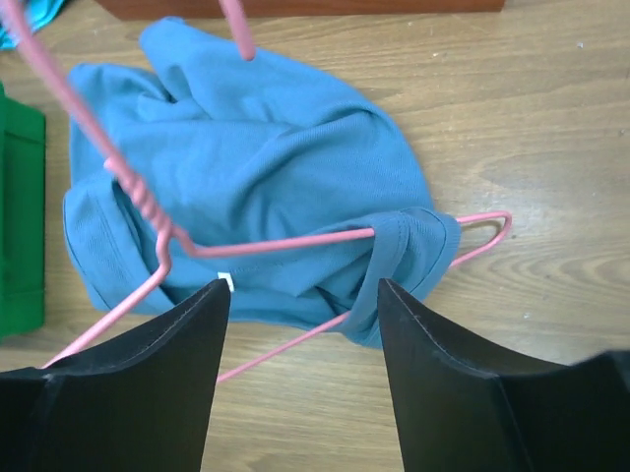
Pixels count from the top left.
Operator: the camera and point (319, 366) more than 45 cm apart? Answer yes or no.
Robot: no
Operator: What's the z-distance of point (364, 19) from the camera?
Robot: approx. 31.1 cm
Operator: What depth would a depth sensor at the camera report for point (593, 176)?
Robot: approx. 26.4 cm
Operator: Please tell me the depth of point (179, 60) as seen from the camera.
Robot: approx. 30.4 cm
Operator: I need to know if point (364, 352) is closer than 70 cm to the camera. Answer yes or no.
Robot: yes
Operator: how far is it point (319, 366) to point (323, 400)
Robot: approx. 2.7 cm
